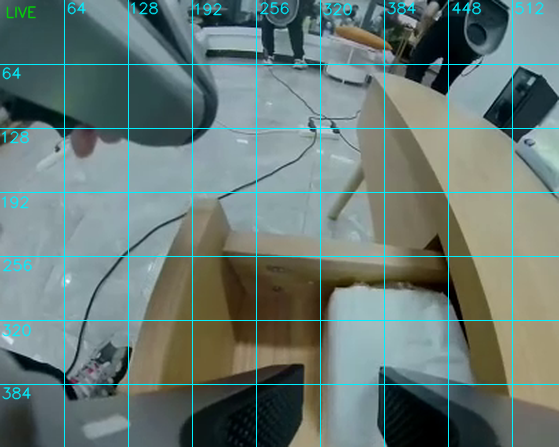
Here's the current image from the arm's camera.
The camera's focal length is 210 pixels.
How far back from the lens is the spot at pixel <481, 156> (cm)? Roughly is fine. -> 15 centimetres
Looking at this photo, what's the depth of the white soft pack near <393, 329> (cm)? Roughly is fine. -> 9 centimetres
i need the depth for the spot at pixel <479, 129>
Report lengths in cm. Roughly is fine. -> 24 centimetres
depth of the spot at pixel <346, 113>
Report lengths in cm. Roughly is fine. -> 137 centimetres
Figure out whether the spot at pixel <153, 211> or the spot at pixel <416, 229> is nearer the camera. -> the spot at pixel <416, 229>
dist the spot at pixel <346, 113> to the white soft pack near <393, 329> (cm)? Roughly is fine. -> 157 centimetres
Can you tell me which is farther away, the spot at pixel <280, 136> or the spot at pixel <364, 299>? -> the spot at pixel <280, 136>
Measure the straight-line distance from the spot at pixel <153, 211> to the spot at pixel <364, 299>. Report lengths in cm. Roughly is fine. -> 74 centimetres
